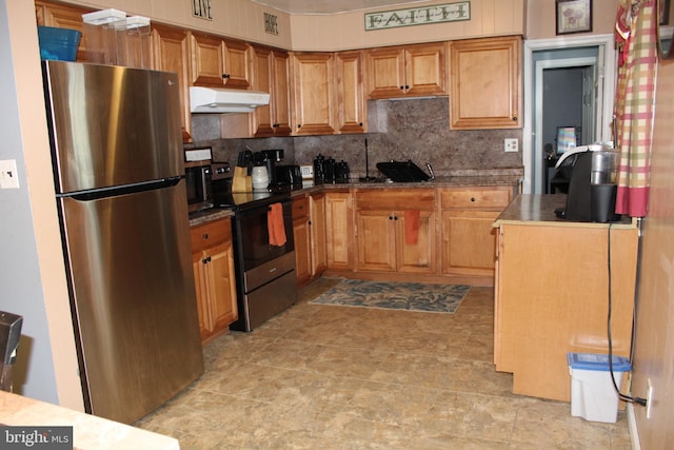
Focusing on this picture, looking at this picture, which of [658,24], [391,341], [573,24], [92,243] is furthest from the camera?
[573,24]

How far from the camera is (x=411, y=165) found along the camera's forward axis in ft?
15.7

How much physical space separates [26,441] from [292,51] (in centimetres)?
437

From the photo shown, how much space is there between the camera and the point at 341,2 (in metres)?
4.61

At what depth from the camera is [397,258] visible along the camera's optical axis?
4852 mm

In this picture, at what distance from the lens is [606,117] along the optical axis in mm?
4648

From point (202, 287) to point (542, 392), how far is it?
1.97m

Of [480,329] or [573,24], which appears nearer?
[480,329]

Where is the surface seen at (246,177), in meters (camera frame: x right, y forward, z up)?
(-0.71, 4.46, 0.37)

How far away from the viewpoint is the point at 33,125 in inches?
85.0

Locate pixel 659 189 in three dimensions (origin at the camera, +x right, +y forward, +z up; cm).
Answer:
(115, 202, 13)

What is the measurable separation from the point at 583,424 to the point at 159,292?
6.65ft

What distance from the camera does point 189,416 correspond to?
2.71 metres

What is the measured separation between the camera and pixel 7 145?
2.18 m

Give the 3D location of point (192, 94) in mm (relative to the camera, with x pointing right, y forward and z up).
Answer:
(-943, 3691, 850)

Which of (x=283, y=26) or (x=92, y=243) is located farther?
(x=283, y=26)

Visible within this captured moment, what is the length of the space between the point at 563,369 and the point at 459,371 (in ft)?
1.93

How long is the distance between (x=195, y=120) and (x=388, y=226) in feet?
5.87

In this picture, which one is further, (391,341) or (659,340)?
(391,341)

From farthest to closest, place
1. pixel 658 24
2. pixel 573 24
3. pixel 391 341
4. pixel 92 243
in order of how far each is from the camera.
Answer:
1. pixel 573 24
2. pixel 391 341
3. pixel 92 243
4. pixel 658 24

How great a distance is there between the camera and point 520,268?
268 cm

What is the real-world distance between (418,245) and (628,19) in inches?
100

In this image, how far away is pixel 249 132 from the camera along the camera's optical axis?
4.46 m
